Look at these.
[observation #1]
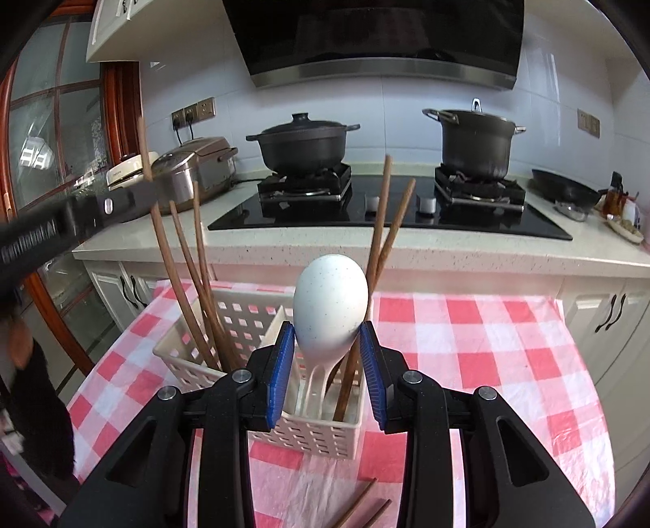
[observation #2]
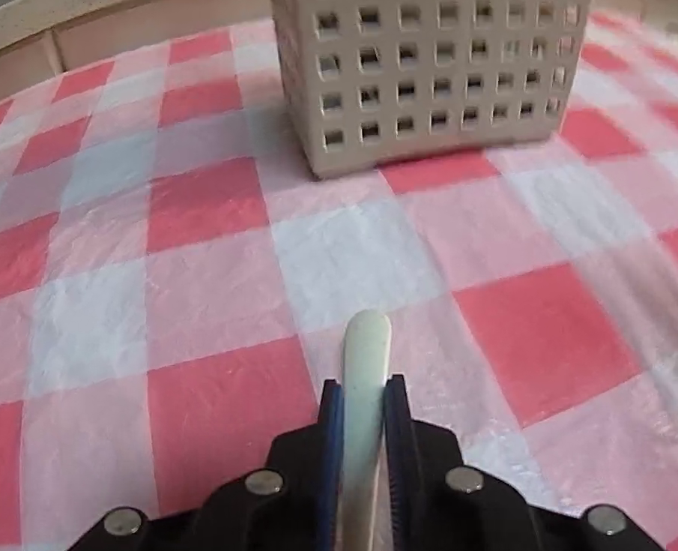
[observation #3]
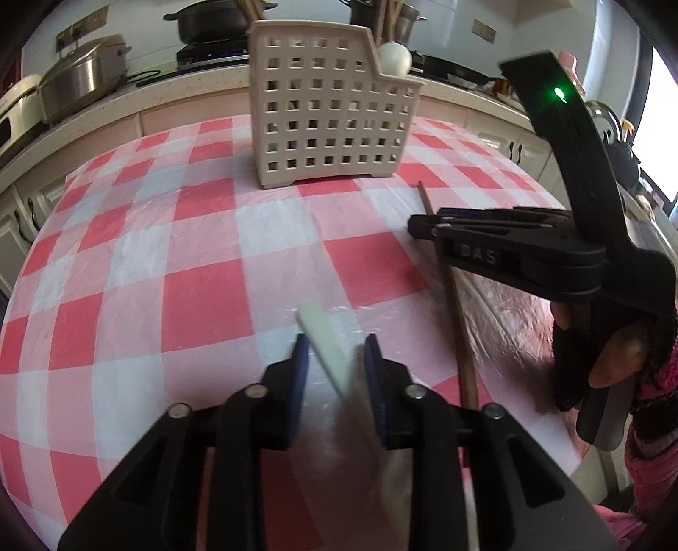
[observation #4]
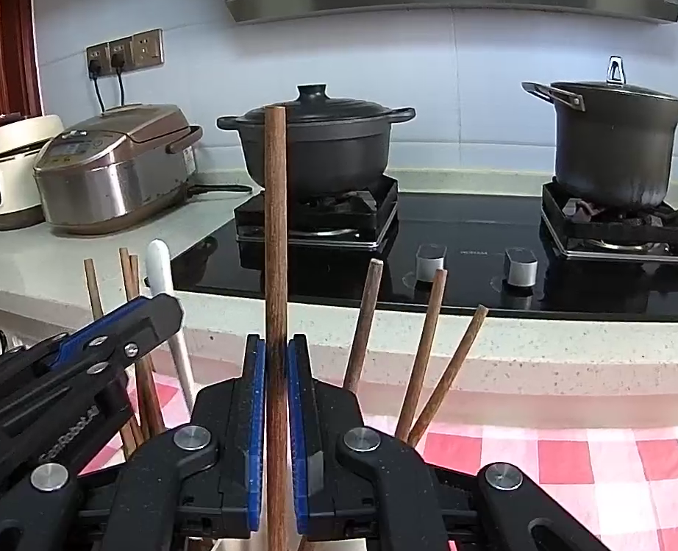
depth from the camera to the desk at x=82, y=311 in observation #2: 169 mm
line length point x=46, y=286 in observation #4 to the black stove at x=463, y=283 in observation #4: 554 mm
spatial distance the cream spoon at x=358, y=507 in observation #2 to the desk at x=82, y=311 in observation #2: 134 mm
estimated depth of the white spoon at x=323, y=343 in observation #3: 133 mm
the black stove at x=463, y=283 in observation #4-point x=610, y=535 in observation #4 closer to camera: point x=610, y=535 in observation #4
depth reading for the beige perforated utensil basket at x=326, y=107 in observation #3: 173 mm
